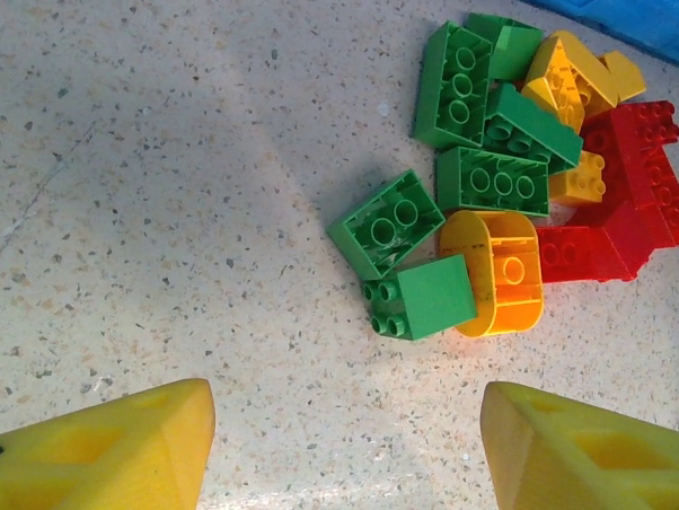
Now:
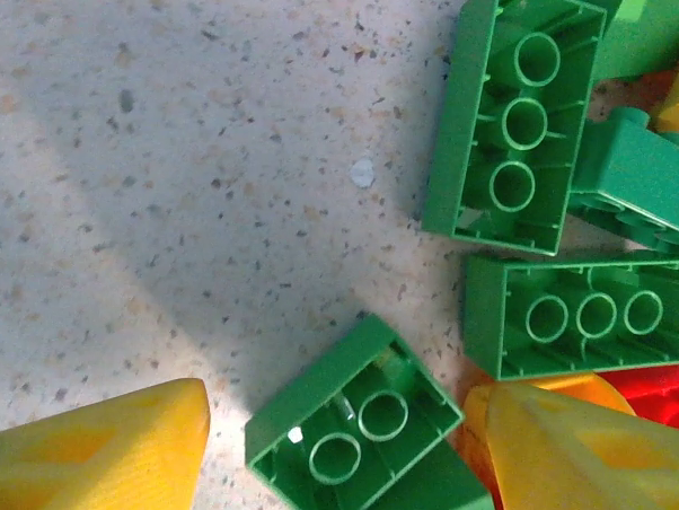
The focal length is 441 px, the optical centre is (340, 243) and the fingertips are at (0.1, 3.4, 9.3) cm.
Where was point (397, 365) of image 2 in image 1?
[411, 187]
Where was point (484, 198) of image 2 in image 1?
[447, 115]
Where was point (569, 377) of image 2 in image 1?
[493, 210]
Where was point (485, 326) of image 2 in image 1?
[450, 180]
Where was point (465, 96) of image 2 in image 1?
[435, 70]
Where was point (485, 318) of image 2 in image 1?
[450, 177]
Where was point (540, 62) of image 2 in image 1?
[467, 60]
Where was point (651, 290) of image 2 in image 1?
[527, 176]
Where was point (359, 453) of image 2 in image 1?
[394, 231]
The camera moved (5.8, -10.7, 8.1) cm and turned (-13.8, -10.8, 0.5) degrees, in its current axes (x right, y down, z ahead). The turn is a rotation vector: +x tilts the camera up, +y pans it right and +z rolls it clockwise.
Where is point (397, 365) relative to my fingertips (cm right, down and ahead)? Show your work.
Match in image 1: (411, 187)
Lens distortion: small
Corrected for the turn = (411, 187) rotated by (13.8, 10.8, -0.5) degrees = (507, 66)
Disparity in y = 66 − 365 = -299 px
Pixels from centre = 66 − 243 = -177 px
Depth = (focal length × move down − pixels from centre × move ahead) ÷ disparity = (441 × (-10.7) − (-177) × 8.1) ÷ (-299) = (-4718.7 − (-1433.7)) ÷ (-299) = -3285 ÷ (-299) = 11.0 cm
Right of the camera = (x − centre x) × depth ÷ focal length = (397 − 340) × 11.0 ÷ 441 = 1.4 cm
Down from the camera = (y − centre y) × depth ÷ focal length = (365 − 243) × 11.0 ÷ 441 = 3.0 cm
Offset = (right, down, depth) − fingertips = (1.4, 3.0, 11.0) − (0.1, 3.4, 9.3) = (1.3, -0.4, 1.7) cm
If I closed now, would that point be between the fingertips? no
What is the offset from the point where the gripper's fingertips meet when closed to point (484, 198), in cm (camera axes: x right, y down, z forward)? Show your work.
Match in image 1: (447, 115)
Lens distortion: small
Corrected for the turn = (447, 115) rotated by (13.8, 10.8, -0.5) degrees = (557, -28)
Disparity in y = -28 − 198 = -226 px
Pixels from centre = -28 − 243 = -271 px
Depth = (focal length × move down − pixels from centre × move ahead) ÷ disparity = (441 × (-10.7) − (-271) × 8.1) ÷ (-226) = (-4718.7 − (-2195.1)) ÷ (-226) = -2523.6 ÷ (-226) = 11.2 cm
Right of the camera = (x − centre x) × depth ÷ focal length = (484 − 340) × 11.2 ÷ 441 = 3.7 cm
Down from the camera = (y − centre y) × depth ÷ focal length = (198 − 243) × 11.2 ÷ 441 = -1.1 cm
Offset = (right, down, depth) − fingertips = (3.7, -1.1, 11.2) − (0.1, 3.4, 9.3) = (3.6, -4.5, 1.9) cm
If I closed now, would that point be between the fingertips? no
